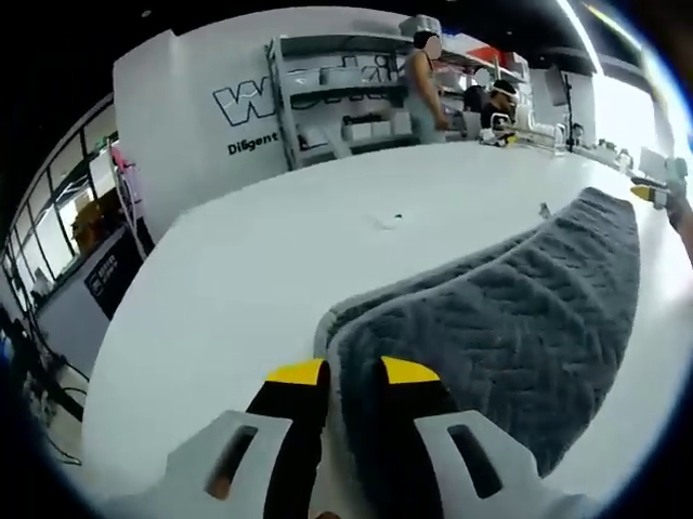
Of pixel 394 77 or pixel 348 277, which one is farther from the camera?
pixel 394 77

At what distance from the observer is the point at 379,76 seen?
6.991 ft

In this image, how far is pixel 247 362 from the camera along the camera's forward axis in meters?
0.15

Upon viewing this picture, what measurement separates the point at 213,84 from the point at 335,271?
2.56 m

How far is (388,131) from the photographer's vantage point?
7.132ft

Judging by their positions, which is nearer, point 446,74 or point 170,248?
point 170,248

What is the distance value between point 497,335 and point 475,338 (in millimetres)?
16

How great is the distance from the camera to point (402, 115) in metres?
2.11

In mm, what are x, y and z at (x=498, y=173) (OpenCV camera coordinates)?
(361, -212, 448)

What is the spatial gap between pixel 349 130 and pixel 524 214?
7.170 feet

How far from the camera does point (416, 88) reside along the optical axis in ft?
4.65

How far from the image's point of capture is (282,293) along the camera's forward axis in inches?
8.18

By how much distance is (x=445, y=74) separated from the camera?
1.97m

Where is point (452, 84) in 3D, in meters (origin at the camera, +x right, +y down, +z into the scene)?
(1.248, -2.159, 2.008)

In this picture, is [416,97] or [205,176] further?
[205,176]

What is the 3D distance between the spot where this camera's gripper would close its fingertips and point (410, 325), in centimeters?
4.6

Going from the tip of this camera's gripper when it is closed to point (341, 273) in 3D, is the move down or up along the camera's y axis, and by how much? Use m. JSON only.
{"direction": "up", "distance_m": 0.038}

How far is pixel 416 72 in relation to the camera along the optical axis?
132.0 cm

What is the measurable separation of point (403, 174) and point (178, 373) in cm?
53.2

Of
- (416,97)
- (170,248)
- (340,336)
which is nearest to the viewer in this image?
(340,336)

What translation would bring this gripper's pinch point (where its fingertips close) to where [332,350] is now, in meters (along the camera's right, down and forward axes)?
(-0.008, 0.003, 0.005)

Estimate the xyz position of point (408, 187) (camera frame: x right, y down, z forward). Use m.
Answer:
(0.109, -0.136, 0.406)

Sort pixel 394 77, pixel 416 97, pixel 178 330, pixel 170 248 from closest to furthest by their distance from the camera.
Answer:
pixel 178 330 → pixel 170 248 → pixel 416 97 → pixel 394 77

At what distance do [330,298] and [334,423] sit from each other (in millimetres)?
111

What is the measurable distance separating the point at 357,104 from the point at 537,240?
8.871 ft

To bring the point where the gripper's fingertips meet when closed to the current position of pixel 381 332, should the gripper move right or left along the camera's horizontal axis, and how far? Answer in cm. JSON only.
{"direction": "right", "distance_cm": 2.2}

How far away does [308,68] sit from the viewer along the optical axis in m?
1.81
